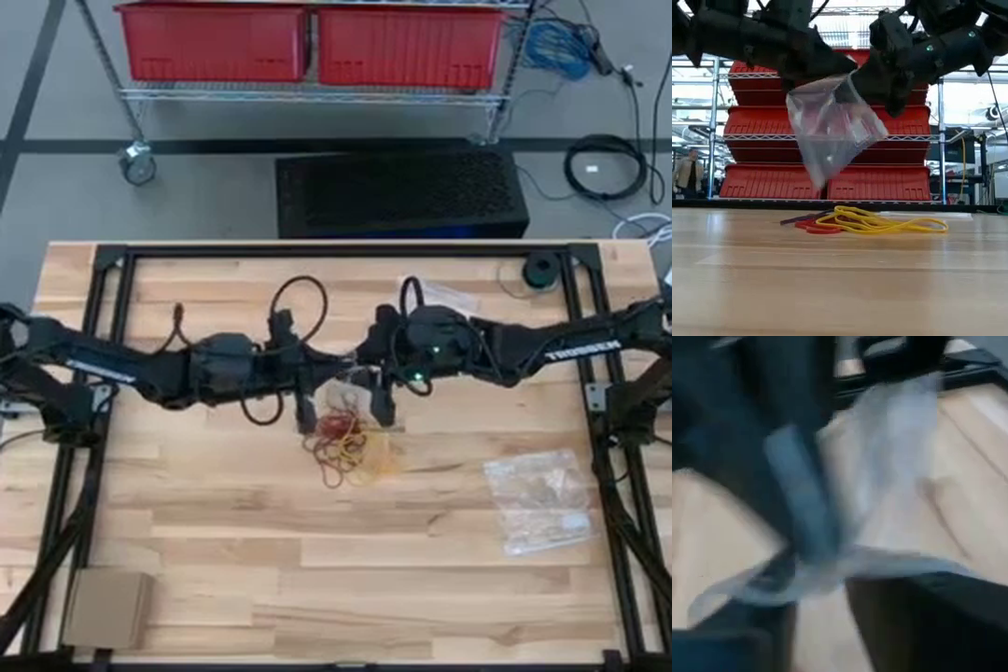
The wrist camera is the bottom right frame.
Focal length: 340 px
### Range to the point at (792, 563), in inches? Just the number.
3.4

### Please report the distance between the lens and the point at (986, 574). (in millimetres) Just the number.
301

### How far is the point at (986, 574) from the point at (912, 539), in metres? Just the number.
0.066

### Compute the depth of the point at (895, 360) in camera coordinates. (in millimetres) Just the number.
151

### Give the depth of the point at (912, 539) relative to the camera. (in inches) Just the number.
13.0

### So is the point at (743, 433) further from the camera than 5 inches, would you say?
no

